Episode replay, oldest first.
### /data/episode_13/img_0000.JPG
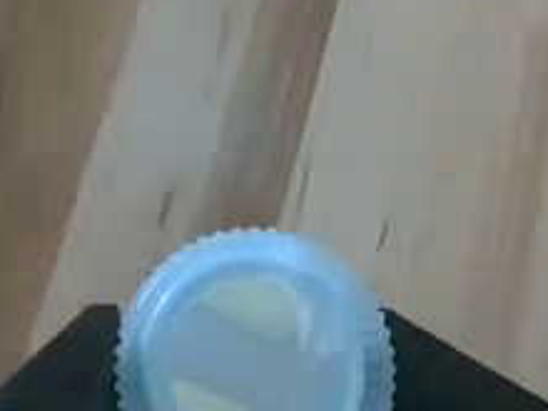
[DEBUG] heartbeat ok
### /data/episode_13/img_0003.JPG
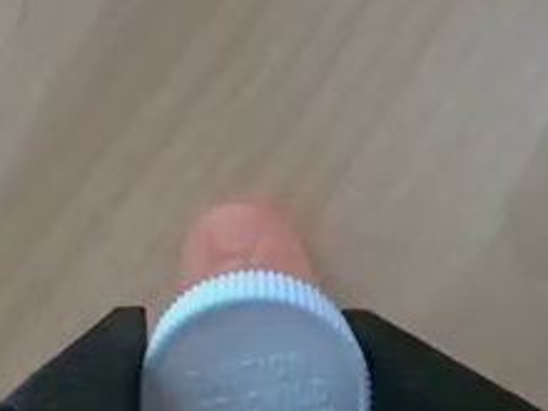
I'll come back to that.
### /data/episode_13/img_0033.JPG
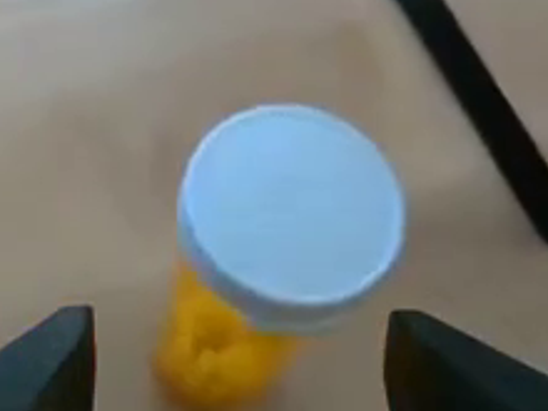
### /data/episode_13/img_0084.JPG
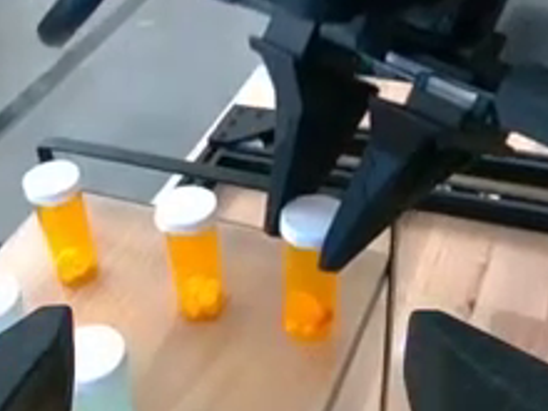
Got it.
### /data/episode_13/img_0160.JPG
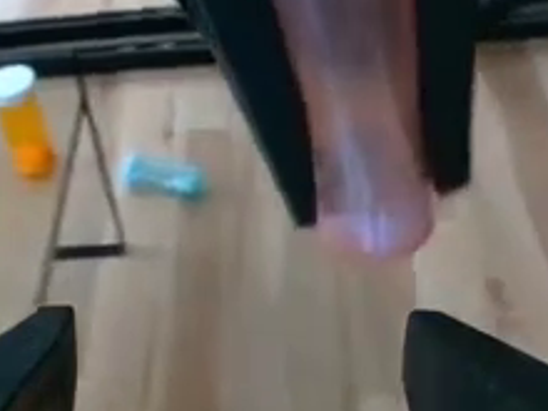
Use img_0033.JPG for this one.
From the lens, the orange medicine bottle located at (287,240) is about 9 centimetres away.
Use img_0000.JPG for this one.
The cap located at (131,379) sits 9 centimetres from the camera.
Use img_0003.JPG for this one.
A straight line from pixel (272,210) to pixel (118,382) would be 7 centimetres long.
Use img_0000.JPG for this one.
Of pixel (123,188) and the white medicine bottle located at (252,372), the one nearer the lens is the white medicine bottle located at (252,372).
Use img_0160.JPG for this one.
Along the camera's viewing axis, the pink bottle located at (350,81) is 11 centimetres out.
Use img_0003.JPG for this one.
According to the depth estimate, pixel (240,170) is 15 centimetres from the camera.
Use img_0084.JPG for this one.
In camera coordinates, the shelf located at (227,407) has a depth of 33 centimetres.
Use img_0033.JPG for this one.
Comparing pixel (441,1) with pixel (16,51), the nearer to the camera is pixel (16,51).
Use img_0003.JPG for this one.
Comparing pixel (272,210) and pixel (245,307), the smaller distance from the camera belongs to pixel (245,307).
